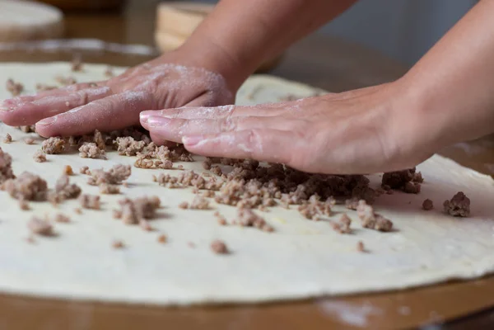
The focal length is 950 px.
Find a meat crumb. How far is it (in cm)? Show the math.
Pixel: (372, 218)
Edges: (357, 207), (390, 230)
Apparent size = √((390 - 357)² + (230 - 207)²) = 40 px
Real size ≈ 2.3 cm
Depth = focal length · real size / apparent size = 950 · 2.3 / 40 = 54.6 cm
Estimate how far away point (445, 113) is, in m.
0.534
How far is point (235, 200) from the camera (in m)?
0.551
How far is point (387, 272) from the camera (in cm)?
49.8
